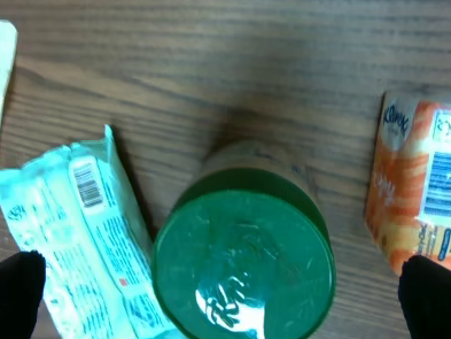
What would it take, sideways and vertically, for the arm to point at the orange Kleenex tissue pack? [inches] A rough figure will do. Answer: right by 3, up by 1
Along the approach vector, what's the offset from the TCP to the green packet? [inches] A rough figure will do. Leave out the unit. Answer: 4
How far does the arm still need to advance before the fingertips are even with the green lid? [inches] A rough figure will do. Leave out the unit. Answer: 1
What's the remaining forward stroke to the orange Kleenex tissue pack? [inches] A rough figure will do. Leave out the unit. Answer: 2
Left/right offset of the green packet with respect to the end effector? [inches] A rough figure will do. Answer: left by 4
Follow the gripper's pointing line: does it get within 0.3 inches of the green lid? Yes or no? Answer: no
